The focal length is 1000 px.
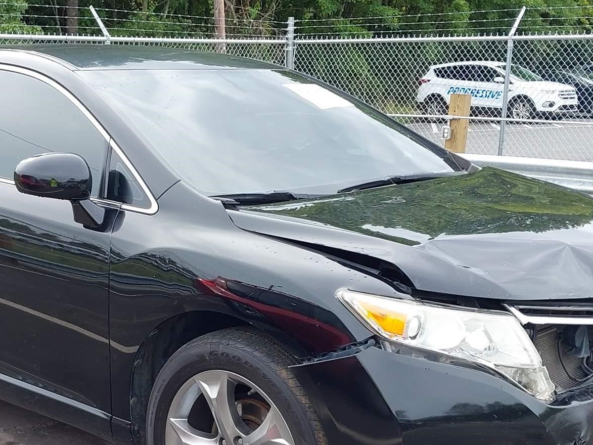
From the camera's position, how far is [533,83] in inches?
777

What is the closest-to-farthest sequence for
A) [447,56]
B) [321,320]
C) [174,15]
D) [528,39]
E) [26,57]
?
1. [321,320]
2. [26,57]
3. [528,39]
4. [174,15]
5. [447,56]

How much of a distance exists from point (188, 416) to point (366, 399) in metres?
0.73

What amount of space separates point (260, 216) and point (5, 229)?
3.72ft

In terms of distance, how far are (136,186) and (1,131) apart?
0.87 metres

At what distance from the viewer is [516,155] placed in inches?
639

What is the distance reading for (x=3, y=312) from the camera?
3856mm

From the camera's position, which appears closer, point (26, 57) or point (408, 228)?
point (408, 228)

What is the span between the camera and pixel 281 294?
3.00 m

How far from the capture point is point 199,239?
3.28 m

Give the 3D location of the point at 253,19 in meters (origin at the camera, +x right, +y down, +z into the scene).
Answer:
(-1.27, -5.69, 28.82)

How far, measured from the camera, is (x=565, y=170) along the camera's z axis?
369 inches

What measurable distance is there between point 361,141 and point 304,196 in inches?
31.6

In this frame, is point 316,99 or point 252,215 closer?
point 252,215

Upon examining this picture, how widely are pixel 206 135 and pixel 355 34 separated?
1003 inches

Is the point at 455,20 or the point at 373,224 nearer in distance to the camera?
the point at 373,224

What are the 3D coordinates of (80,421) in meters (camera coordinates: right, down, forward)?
(-0.81, 0.75, 3.66)

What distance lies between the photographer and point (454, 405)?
2.78m

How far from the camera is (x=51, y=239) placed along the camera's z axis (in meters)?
3.65

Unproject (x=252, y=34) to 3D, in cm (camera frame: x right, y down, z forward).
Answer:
(-116, -480, 2615)

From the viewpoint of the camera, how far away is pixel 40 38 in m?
7.93

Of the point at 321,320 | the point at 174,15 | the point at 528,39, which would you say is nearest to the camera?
the point at 321,320

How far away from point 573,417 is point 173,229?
1.39 m
